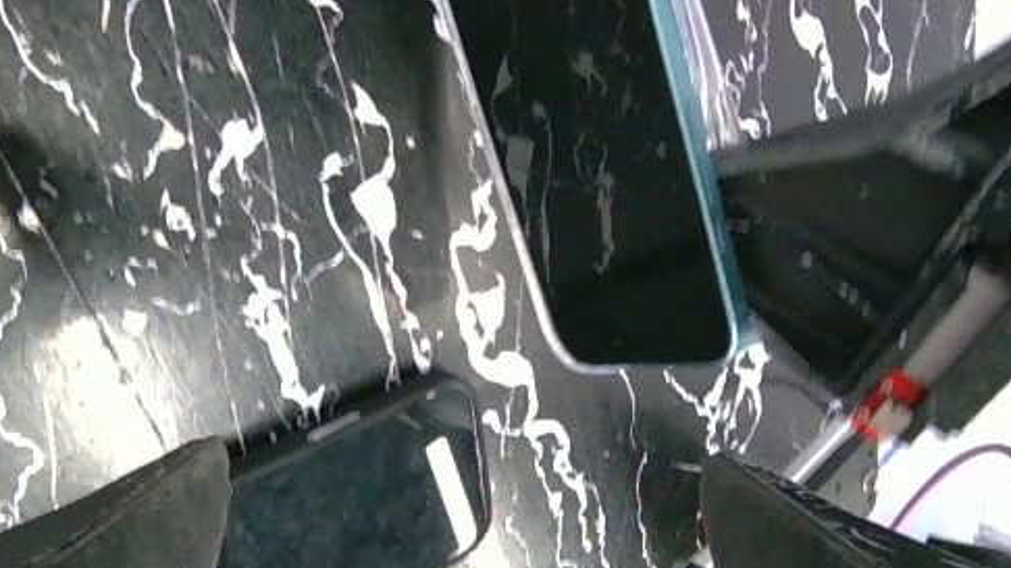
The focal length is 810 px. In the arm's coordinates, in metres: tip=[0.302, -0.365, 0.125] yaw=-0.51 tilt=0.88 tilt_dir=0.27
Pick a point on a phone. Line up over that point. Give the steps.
Phone: at (363, 504)
Where the gripper would land: (218, 336)
Error right in the image ≈ 0.038 m
Error up in the image ≈ -0.060 m
Image right, in the arm's axes = (cos(yaw), sin(yaw)) = (cos(-0.51), sin(-0.51)) = (0.873, -0.488)
Image up, in the arm's axes = (-sin(yaw), cos(yaw)) = (0.488, 0.873)
Move = error right · image right + error up · image up = 0.038 · (0.873, -0.488) + (-0.060) · (0.488, 0.873) = (0.004, -0.071) m
Goal = tip + move = (0.302, -0.365) + (0.004, -0.071) = (0.306, -0.436) m
Distance to move = √(0.004² + (-0.071)²) = 0.071 m
Lined up before the move (within 0.02 m)? 0.071 ≥ 0.02, so no
